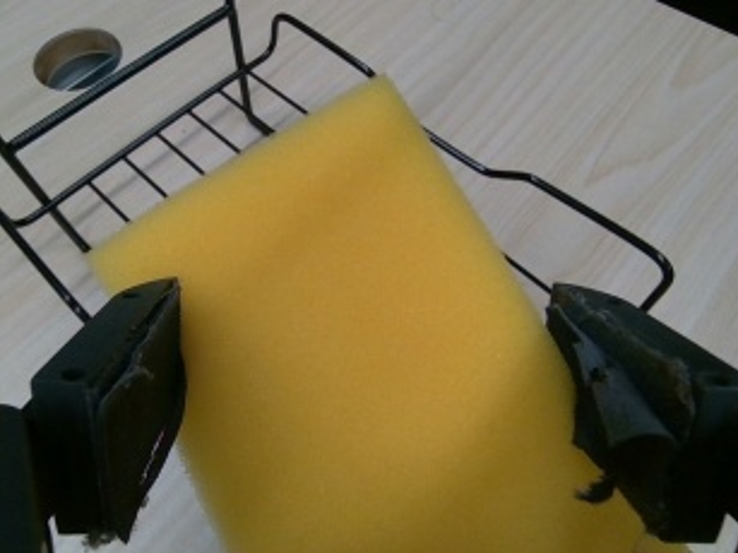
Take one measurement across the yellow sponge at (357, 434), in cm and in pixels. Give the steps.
True size ≈ 6.9 cm
Edge pixels: (217, 523), (538, 320)
Size in pixels = √((538 - 217)² + (523 - 320)²) = 380 px
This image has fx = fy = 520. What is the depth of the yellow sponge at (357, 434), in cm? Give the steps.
Depth = focal length × true size / size in pixels = 520 × 6.9 / 380 = 9.4 cm
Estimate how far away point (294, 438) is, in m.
0.091
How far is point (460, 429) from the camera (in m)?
0.089
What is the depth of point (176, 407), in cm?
9.2
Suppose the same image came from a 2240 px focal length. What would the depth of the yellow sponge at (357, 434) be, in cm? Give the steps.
Depth = focal length × true size / size in pixels = 2240 × 6.9 / 380 = 40.7 cm
